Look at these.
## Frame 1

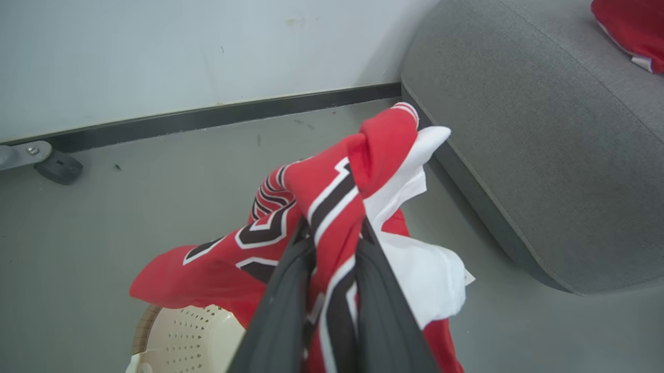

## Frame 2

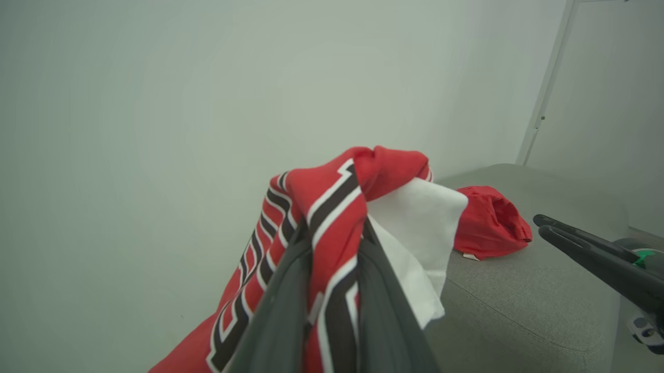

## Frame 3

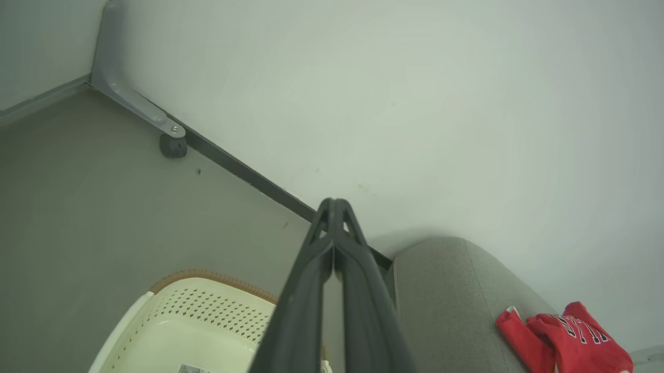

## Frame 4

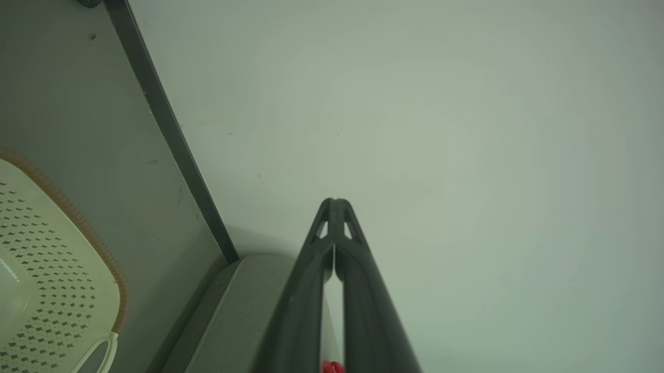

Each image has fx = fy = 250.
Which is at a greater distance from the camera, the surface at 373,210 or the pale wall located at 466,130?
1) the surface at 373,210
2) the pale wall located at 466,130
1
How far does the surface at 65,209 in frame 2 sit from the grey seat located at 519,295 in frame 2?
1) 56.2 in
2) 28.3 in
2
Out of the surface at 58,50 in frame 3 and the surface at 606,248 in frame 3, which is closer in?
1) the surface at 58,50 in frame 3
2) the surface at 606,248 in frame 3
1
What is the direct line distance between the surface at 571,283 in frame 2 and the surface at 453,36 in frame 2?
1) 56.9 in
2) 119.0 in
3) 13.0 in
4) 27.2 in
4
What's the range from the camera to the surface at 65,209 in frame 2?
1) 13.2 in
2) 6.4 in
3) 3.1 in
1
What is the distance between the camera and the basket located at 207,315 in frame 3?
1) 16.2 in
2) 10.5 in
1
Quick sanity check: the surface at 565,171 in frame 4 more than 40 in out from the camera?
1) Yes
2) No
2
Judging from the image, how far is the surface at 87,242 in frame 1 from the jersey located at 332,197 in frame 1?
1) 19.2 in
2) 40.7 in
1
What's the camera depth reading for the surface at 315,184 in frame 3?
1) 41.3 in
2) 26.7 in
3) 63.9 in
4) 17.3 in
2
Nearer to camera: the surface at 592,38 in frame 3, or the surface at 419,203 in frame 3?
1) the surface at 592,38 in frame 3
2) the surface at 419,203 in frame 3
1
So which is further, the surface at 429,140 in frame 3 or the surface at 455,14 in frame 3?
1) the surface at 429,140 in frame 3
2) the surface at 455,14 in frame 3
1
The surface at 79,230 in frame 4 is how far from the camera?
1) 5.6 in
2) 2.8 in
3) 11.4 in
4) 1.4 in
3
